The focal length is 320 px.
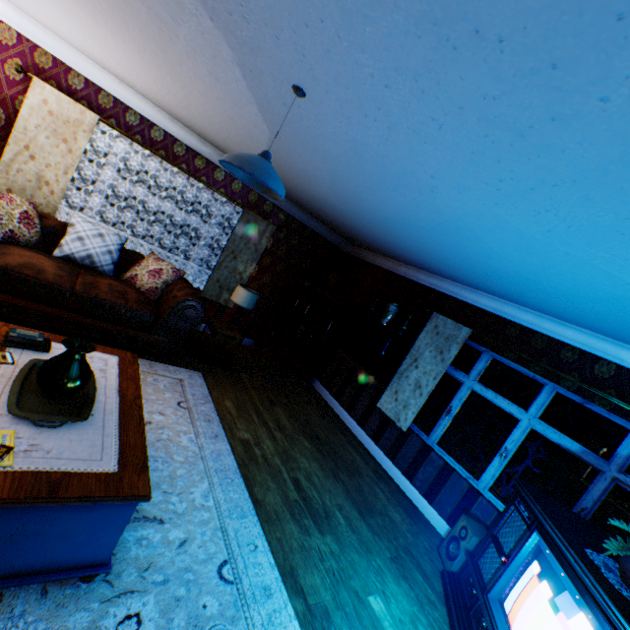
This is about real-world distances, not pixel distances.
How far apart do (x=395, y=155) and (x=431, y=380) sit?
12.2 feet

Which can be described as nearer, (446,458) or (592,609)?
(592,609)

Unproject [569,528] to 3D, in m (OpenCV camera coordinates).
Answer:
(2.14, 1.79, 2.65)

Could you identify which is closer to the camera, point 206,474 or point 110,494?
point 110,494

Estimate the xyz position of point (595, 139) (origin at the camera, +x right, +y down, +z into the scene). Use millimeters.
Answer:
(1089, -683, 1225)

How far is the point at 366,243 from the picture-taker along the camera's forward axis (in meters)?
6.25

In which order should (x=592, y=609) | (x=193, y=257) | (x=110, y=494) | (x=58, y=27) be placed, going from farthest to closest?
(x=193, y=257) → (x=58, y=27) → (x=592, y=609) → (x=110, y=494)

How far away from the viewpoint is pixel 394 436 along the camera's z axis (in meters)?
5.21

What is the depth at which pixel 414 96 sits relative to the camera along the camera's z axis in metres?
1.54

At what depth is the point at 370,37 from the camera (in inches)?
52.9

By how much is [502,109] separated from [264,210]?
211 inches

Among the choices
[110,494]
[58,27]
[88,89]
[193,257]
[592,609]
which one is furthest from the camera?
[193,257]

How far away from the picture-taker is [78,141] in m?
4.45

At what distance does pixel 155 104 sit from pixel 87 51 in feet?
2.96

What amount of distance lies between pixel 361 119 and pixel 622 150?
4.37 feet

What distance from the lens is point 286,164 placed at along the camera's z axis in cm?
393

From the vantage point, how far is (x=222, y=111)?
3.31 meters

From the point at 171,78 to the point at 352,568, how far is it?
510cm

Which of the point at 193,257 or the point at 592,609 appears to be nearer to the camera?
the point at 592,609

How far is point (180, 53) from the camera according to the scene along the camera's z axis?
2.51 m

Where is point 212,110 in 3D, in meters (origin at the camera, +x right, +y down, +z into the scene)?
(-1.14, -2.26, 3.48)

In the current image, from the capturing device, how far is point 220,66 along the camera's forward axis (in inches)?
92.4

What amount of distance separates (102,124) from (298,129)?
146 inches
